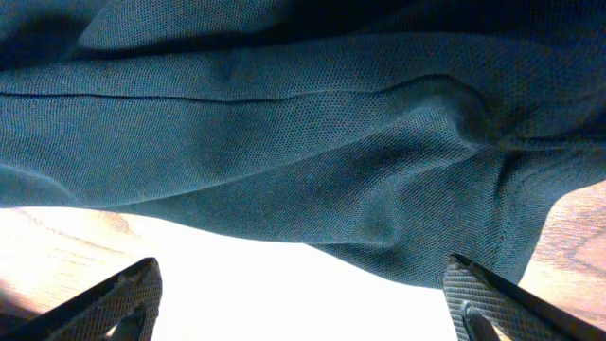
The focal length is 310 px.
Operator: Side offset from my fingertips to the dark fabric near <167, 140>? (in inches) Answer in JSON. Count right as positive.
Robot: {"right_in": -2.2}
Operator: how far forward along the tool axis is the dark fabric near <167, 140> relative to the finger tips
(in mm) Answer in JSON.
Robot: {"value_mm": 48}
